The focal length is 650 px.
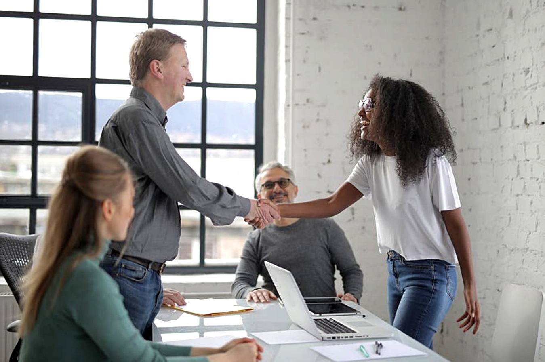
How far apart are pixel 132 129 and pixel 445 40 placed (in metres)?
2.69

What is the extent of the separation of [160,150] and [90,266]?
98 centimetres

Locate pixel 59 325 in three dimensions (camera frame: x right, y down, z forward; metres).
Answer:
(-0.45, 0.30, 1.37)

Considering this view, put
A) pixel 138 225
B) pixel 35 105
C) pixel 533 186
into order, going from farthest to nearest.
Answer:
pixel 35 105
pixel 533 186
pixel 138 225

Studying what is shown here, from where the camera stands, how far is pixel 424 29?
431cm

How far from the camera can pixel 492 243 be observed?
370 cm

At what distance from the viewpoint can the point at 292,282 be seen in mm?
2127

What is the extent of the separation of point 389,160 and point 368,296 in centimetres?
176

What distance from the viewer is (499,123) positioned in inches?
144

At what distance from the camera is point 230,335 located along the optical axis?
7.21 ft

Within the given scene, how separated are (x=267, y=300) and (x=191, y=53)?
214cm

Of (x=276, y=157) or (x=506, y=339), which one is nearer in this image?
(x=506, y=339)

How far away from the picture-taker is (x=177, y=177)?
231 cm

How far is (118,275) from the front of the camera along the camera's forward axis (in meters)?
2.26

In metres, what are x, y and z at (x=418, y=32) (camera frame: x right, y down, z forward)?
(0.97, -0.99, 4.30)

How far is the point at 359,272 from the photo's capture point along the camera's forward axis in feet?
11.3

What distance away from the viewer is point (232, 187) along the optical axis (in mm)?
4480

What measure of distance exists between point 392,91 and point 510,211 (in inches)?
50.3

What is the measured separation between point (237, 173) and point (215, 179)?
0.16 meters

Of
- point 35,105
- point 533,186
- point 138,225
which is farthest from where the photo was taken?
point 35,105

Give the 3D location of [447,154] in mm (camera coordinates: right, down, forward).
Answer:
(715, -110, 2656)

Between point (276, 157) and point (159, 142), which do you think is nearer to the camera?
point (159, 142)

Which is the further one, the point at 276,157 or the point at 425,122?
the point at 276,157
